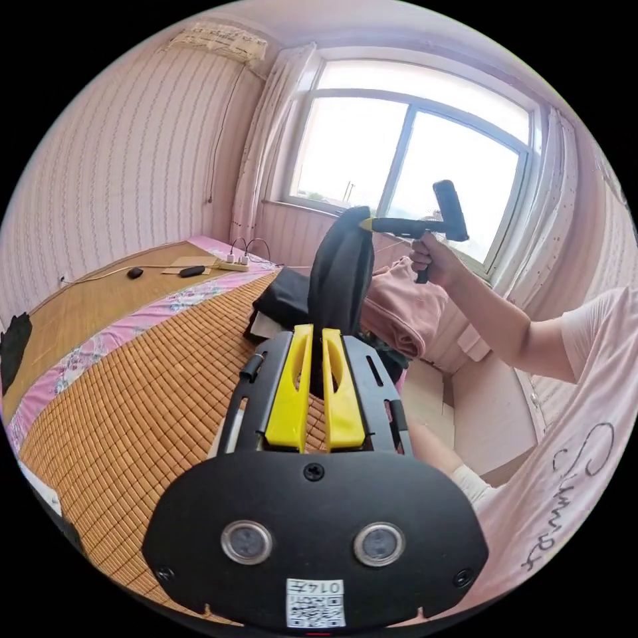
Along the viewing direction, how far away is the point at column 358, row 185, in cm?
~129.0 cm
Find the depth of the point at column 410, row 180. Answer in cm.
~110.5 cm
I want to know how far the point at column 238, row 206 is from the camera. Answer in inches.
~55.4 in
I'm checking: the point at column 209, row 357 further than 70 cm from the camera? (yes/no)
No
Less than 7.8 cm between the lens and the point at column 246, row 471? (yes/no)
Yes
